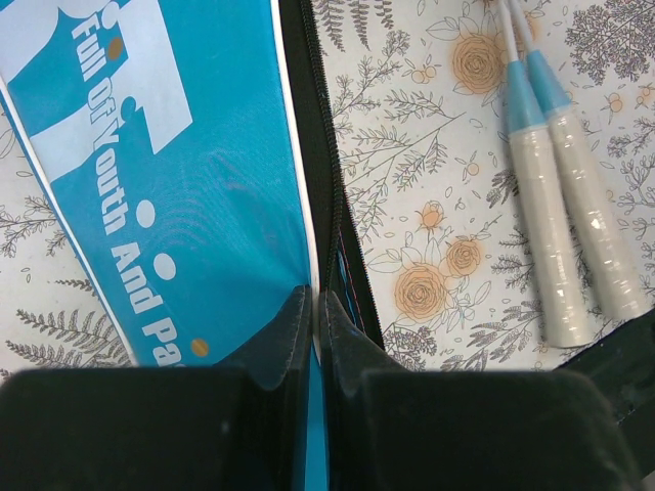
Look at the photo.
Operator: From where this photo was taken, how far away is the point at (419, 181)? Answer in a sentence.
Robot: The camera is separated from the point at (419, 181) by 28.5 centimeters.
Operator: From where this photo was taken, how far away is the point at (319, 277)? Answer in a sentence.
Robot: The camera is separated from the point at (319, 277) by 14.0 centimeters.
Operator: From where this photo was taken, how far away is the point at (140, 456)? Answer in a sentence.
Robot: The camera is separated from the point at (140, 456) by 2.9 centimeters.
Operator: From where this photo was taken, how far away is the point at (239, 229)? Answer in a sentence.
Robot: The camera is separated from the point at (239, 229) by 15.5 centimeters.
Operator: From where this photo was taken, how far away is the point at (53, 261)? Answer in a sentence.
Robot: The camera is separated from the point at (53, 261) by 24.5 centimeters.
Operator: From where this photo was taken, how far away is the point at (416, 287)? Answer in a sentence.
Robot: The camera is separated from the point at (416, 287) by 28.7 centimeters.
